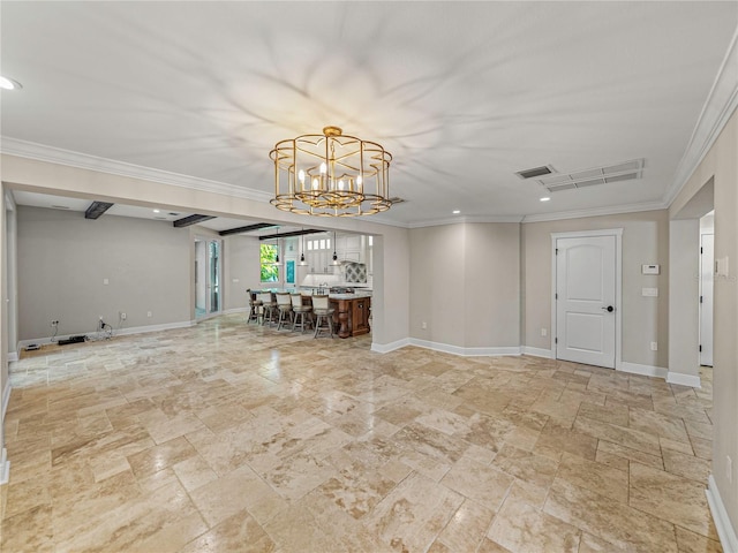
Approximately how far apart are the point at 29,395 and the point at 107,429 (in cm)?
172

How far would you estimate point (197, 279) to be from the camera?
1022 cm

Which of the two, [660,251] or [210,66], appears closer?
[210,66]

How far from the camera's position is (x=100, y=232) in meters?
6.89

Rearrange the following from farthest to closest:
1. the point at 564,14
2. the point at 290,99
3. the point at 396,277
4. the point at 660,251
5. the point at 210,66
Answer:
1. the point at 396,277
2. the point at 660,251
3. the point at 290,99
4. the point at 210,66
5. the point at 564,14

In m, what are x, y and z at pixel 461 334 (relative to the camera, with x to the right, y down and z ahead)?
(1.67, 1.05, 5.75)

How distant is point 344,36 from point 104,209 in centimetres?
624

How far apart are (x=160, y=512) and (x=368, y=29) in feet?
9.67

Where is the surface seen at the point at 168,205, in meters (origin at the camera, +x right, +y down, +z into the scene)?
(-2.11, -0.75, 3.37)

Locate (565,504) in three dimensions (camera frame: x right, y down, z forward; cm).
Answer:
(131, 152, 212)

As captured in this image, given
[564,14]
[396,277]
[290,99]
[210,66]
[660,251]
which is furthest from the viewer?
[396,277]

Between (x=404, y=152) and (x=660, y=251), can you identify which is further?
(x=660, y=251)

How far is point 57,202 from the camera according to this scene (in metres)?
5.61

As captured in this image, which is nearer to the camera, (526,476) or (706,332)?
(526,476)

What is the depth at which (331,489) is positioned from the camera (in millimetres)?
2260

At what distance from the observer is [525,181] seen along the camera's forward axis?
139 inches

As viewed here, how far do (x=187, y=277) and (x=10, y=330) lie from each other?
346 centimetres

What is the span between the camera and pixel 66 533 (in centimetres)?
187

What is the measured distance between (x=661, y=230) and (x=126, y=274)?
33.1ft

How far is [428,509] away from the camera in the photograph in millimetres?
2062

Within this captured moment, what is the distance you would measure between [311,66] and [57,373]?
5.76 m

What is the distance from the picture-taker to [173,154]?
2.74 meters

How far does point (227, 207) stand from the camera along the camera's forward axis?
148 inches
